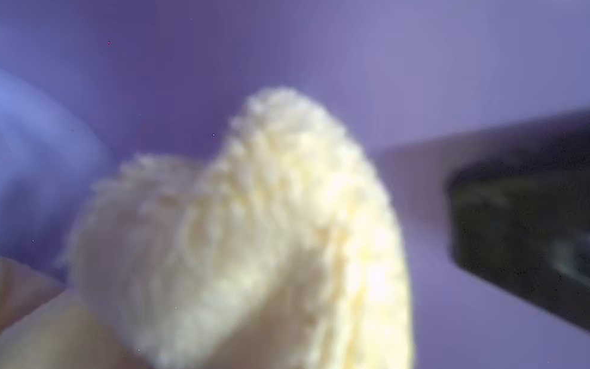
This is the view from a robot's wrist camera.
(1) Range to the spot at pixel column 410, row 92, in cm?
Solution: About 6.3 cm.
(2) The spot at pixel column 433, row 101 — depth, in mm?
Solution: About 62 mm.
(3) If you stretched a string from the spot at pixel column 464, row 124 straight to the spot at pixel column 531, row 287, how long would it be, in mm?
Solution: roughly 27 mm
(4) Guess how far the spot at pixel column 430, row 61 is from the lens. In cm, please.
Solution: I'd estimate 6.0 cm.
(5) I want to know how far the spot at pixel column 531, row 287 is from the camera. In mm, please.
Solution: Roughly 63 mm from the viewpoint.
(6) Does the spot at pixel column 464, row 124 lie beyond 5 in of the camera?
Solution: No
